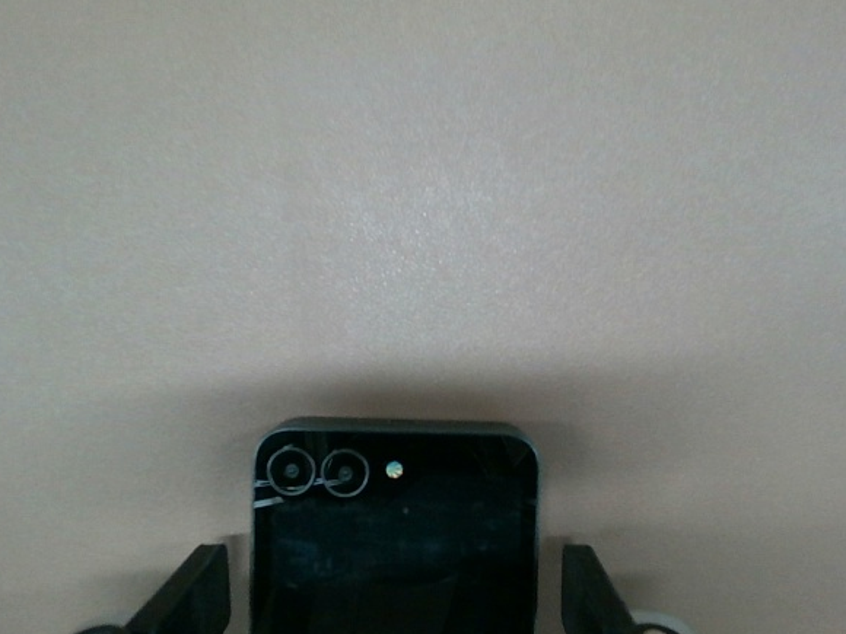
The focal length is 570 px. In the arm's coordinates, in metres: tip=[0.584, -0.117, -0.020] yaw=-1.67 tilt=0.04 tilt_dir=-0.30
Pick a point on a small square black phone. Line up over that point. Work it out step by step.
Small square black phone: pixel (394, 557)
Spot straight below the gripper: (396, 558)
Error right in the image ≈ 0.001 m
Error up in the image ≈ 0.013 m
Image right, in the arm's axes = (cos(yaw), sin(yaw)) = (cos(-1.67), sin(-1.67)) = (-0.099, -0.995)
Image up, in the arm's axes = (-sin(yaw), cos(yaw)) = (0.995, -0.099)
Move = error right × image right + error up × image up = 0.001 × (-0.099, -0.995) + 0.013 × (0.995, -0.099) = (0.013, -0.002) m
Goal = tip + move = (0.584, -0.117) + (0.013, -0.002) = (0.597, -0.119) m
Distance to move = √(0.013² + (-0.002)²) = 0.013 m
Lined up to begin with (within 0.02 m)? 0.013 < 0.02, so yes
